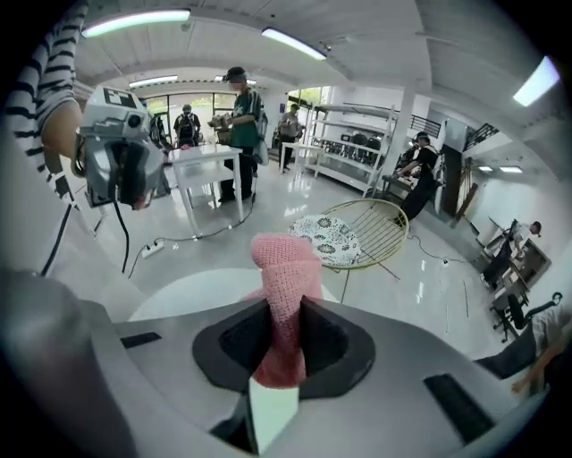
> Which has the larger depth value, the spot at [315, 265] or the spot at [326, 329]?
The spot at [315, 265]
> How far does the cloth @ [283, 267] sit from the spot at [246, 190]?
6.4 feet
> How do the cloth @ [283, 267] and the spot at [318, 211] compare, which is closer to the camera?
The cloth @ [283, 267]
